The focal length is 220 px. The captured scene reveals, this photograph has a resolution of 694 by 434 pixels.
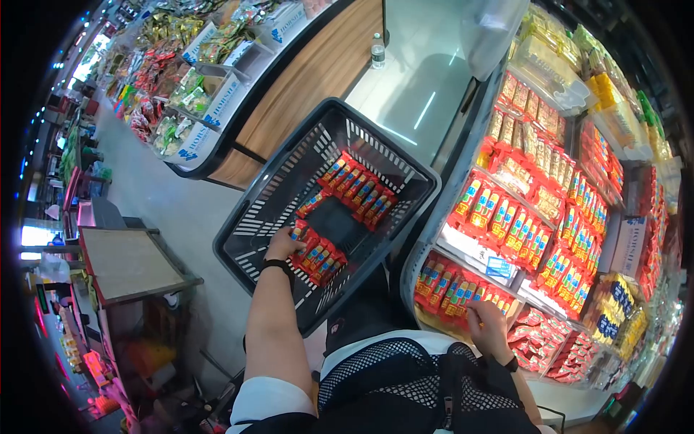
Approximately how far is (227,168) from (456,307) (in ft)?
2.93

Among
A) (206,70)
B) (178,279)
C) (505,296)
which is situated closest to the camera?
(505,296)

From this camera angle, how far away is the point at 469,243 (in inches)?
19.25

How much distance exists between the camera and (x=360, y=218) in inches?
25.65

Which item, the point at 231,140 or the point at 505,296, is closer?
the point at 505,296

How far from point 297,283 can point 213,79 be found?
0.74 metres

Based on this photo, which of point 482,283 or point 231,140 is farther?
point 231,140

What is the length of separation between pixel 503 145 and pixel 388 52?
136.8cm

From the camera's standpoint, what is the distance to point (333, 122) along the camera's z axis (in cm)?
49.3

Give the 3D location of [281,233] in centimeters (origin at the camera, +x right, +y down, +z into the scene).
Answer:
(-20.5, 3.9, 57.3)

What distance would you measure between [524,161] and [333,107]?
0.46 meters

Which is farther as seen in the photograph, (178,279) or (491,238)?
(178,279)

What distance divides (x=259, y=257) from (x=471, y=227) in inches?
21.17

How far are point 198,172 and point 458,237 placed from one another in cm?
88.2

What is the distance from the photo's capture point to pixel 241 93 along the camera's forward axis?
63.8 centimetres

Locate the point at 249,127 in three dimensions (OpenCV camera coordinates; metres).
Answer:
(-0.409, -0.346, 0.725)

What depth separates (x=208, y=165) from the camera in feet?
2.22

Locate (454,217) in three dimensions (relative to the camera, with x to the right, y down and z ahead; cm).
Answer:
(20.4, -0.3, 43.7)

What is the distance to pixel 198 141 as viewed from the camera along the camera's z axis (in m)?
0.56

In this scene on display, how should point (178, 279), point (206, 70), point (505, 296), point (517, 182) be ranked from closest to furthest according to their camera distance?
point (517, 182), point (505, 296), point (206, 70), point (178, 279)

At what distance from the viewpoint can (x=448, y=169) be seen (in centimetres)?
55.9

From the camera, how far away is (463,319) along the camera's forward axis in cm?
44.4

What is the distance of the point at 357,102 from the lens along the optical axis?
1304 mm
